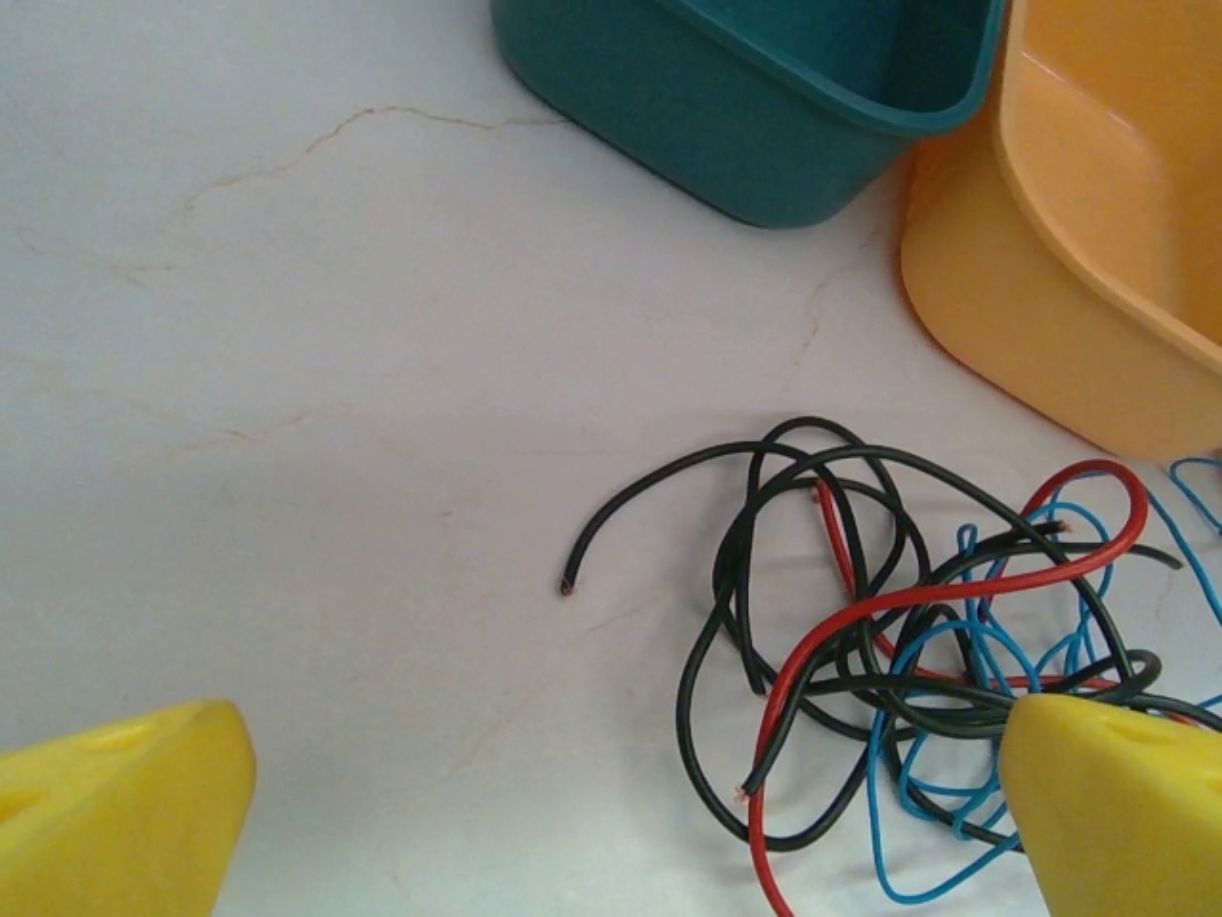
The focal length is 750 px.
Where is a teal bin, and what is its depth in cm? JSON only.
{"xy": [770, 106], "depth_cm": 20.9}
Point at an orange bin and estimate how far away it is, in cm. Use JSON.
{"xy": [1062, 249], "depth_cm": 21.2}
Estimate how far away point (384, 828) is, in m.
0.154
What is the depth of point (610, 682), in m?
0.182
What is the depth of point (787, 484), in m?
0.222
